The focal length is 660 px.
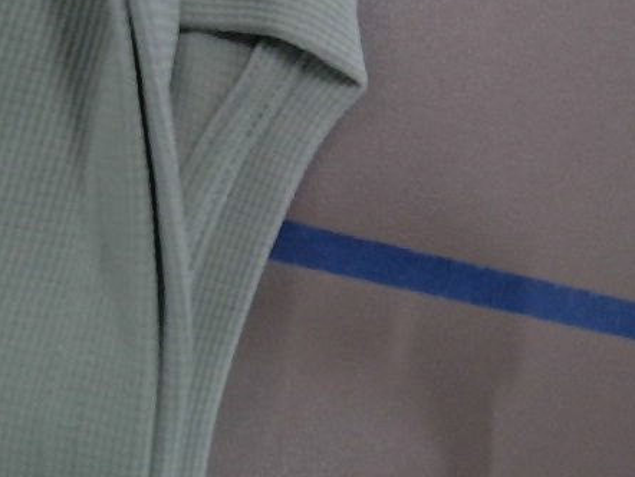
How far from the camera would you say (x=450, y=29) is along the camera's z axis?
0.521ft

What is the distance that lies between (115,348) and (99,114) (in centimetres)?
5.0

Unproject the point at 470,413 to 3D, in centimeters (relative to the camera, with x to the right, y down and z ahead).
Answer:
(3.8, 4.3, 17.0)

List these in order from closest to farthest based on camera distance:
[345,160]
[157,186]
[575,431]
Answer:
[157,186] < [345,160] < [575,431]

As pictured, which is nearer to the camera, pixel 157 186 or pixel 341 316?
pixel 157 186

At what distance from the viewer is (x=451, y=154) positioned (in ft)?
0.53

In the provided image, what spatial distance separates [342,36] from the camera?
0.15 metres

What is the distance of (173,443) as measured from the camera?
0.487ft

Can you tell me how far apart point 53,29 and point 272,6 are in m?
0.05

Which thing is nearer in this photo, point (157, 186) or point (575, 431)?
point (157, 186)

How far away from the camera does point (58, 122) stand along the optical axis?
138 mm

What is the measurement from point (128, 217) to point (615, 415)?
13.5cm

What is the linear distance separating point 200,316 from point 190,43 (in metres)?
0.06

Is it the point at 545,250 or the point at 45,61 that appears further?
the point at 545,250

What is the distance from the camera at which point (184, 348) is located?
14.5cm

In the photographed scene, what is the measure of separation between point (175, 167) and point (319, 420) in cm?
6.9

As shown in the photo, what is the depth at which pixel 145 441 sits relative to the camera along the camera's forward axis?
0.476 ft

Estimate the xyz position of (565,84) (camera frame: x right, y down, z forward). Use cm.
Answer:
(6.2, -3.9, 16.7)

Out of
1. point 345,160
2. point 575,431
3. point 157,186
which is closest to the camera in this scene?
point 157,186

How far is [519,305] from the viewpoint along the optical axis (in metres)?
0.17

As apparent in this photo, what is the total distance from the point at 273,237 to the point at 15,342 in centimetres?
5.9

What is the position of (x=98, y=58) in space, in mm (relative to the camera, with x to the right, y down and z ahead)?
(-46, -38, 137)

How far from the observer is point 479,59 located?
161 mm
